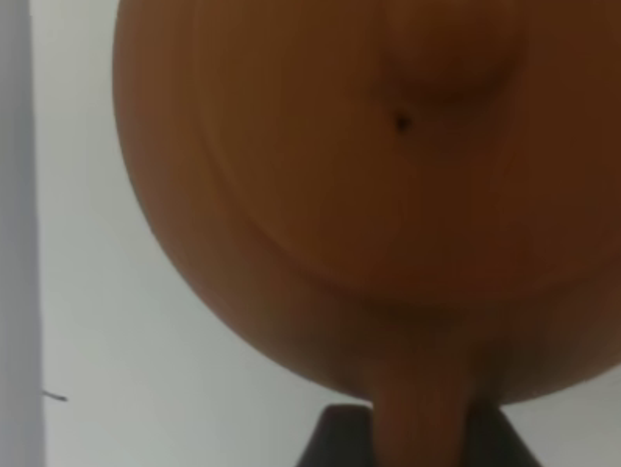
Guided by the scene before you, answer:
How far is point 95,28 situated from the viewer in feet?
0.874

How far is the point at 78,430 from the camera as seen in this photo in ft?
0.987

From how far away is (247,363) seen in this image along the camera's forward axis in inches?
10.59

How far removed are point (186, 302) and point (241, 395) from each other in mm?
31

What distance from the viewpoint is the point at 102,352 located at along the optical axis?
29.1 cm

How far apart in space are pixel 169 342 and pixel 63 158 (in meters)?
0.061

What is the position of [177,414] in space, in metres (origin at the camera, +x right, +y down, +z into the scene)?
(-0.038, 0.052, 0.284)

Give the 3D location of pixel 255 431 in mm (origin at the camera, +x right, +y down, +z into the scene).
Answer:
(-15, 56, 273)

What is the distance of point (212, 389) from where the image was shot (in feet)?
0.907

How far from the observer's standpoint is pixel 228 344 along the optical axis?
0.887 ft

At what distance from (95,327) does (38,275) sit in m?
0.031

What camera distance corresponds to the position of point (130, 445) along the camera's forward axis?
0.963 ft

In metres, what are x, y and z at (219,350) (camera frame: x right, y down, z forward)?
(-0.025, 0.033, 0.272)

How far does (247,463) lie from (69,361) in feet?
0.211

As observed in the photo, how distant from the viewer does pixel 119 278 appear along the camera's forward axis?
0.282 m

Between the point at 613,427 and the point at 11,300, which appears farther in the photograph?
the point at 11,300

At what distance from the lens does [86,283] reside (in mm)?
287

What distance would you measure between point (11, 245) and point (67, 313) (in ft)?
0.103

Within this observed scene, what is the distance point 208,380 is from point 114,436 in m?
0.040
